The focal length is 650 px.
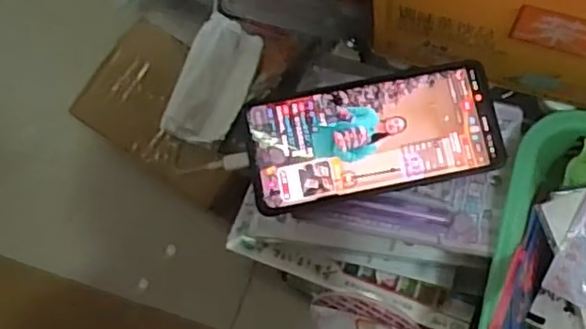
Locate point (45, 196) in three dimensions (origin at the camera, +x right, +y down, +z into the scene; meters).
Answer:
(-0.269, 0.035, 0.757)

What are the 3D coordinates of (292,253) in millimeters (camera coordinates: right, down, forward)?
(0, 78, 583)

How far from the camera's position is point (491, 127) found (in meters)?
0.420

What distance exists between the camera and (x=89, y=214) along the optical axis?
72.9cm

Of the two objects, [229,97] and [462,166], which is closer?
[462,166]

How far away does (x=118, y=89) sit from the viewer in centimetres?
64.8

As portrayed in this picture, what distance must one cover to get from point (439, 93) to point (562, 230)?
12.2 centimetres

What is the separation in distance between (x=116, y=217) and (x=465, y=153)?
1.417 feet

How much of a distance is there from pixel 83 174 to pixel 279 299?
259 millimetres

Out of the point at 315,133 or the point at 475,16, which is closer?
the point at 475,16

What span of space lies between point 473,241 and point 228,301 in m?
0.331

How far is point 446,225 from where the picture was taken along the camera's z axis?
0.419m

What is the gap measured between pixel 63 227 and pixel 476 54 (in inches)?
19.43

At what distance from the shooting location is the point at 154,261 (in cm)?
69.9

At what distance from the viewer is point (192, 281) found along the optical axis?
0.678 meters

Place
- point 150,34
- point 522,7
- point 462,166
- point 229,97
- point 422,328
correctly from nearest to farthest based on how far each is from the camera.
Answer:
point 522,7 < point 462,166 < point 229,97 < point 422,328 < point 150,34

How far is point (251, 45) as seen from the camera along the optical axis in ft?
1.571

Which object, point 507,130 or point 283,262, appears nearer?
point 507,130

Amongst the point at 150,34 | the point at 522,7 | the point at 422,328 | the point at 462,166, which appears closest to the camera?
the point at 522,7

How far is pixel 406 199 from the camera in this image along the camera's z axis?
0.429 m

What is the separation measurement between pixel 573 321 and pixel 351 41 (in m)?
0.275

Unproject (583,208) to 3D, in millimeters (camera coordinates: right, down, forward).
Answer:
(192, 29, 414)

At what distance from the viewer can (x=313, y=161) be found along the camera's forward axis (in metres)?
0.421
